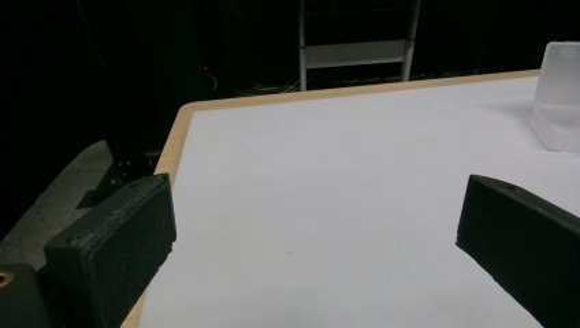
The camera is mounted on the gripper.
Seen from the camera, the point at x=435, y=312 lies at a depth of 17.3 cm.
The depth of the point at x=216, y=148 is 34.7 cm.
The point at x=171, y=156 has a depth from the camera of 35.0 cm.
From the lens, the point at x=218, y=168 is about 31.1 cm away.
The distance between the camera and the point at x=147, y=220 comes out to 7.4 cm.
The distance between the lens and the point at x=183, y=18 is 114.6 cm.
